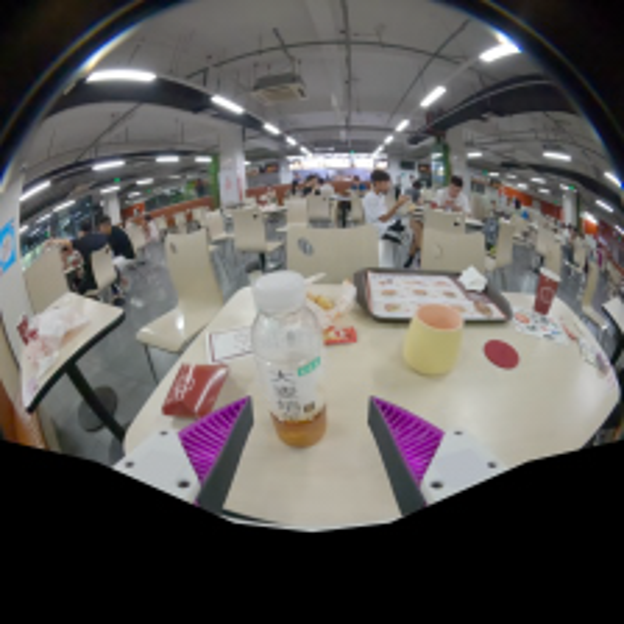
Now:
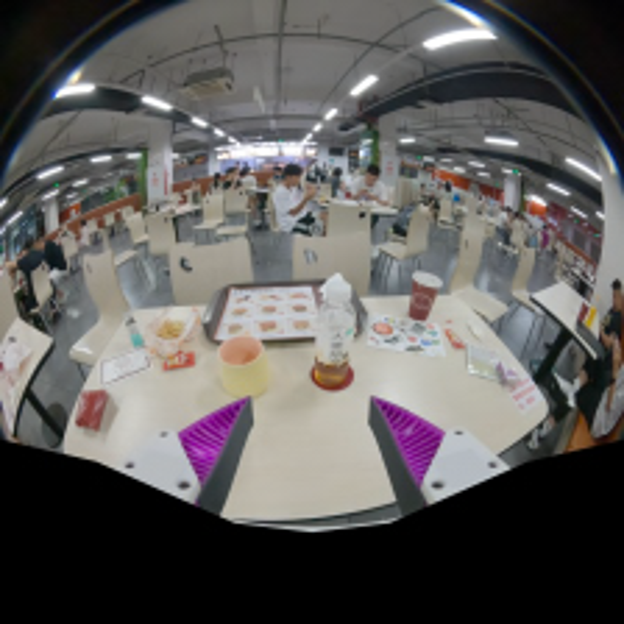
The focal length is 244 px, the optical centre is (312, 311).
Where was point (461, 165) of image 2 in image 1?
[523, 182]
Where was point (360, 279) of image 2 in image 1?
hidden
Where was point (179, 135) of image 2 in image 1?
[249, 142]
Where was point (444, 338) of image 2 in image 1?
[563, 330]
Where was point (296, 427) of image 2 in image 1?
[492, 402]
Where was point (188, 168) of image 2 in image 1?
[259, 176]
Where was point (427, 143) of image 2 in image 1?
[492, 157]
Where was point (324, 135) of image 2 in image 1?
[394, 148]
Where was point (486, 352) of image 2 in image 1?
[589, 345]
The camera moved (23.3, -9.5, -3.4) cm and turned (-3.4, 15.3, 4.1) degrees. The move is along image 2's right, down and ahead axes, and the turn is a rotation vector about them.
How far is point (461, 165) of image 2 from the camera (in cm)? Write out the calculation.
Same point in image 1: (523, 182)
Lens distortion: too large to triangulate
Depth ≈ 580.5 cm
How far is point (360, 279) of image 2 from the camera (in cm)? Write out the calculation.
Same point in image 1: hidden, so can't triangulate
Depth ≈ 105.6 cm
